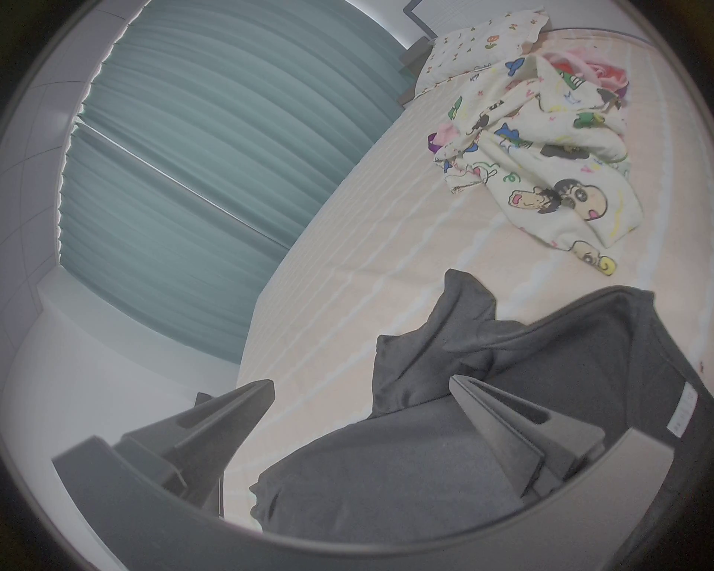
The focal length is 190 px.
pixel [424, 285] distance from lens: 227 mm.
pixel [199, 158] camera range: 894 mm.
pixel [342, 152] distance from lens: 1149 mm.
camera proximity pixel [391, 397] vs pixel [217, 347]: Pixel [391, 397].
pixel [301, 287] range from camera: 591 mm.
